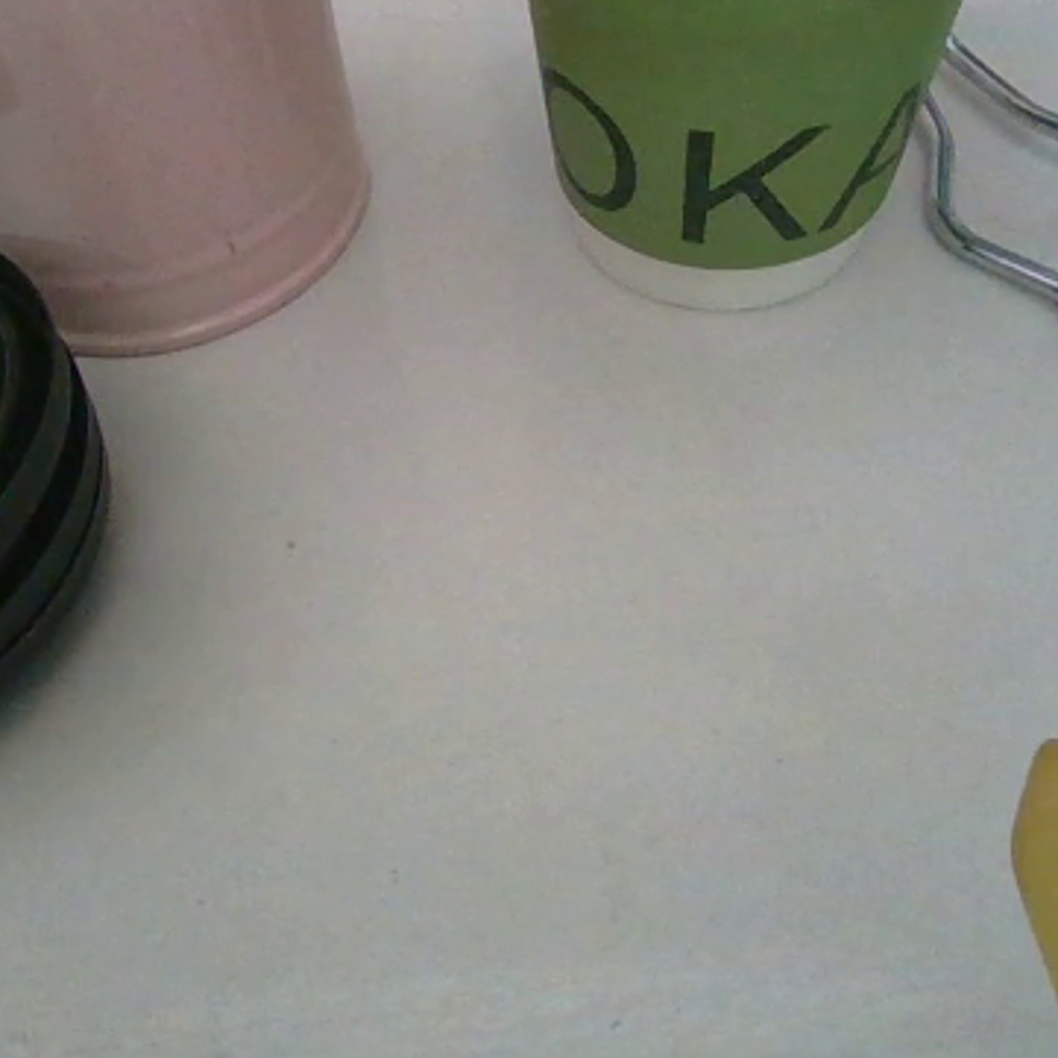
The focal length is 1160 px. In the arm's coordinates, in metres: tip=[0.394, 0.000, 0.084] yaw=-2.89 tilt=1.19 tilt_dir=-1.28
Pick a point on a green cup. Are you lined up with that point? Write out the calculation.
Green cup: at (783, 63)
Going straight down, the gripper lands at: (508, 1012)
Gap right in the picture ≈ 0.049 m
Gap up in the picture ≈ 0.113 m
Picture right, in the arm's axes = (cos(yaw), sin(yaw)) = (cos(-2.89), sin(-2.89)) = (-0.969, -0.249)
Picture up, in the arm's axes = (-sin(yaw), cos(yaw)) = (0.249, -0.969)
Move = gap right × picture right + gap up × picture up = 0.049 × (-0.969, -0.249) + 0.113 × (0.249, -0.969) = (-0.019, -0.122) m
Target = tip + move = (0.394, 0.000) + (-0.019, -0.122) = (0.375, -0.122) m
Distance to move = √((-0.019)² + (-0.122)²) = 0.123 m
Lined up (within 0.02 m)? 0.123 ≥ 0.02, so no
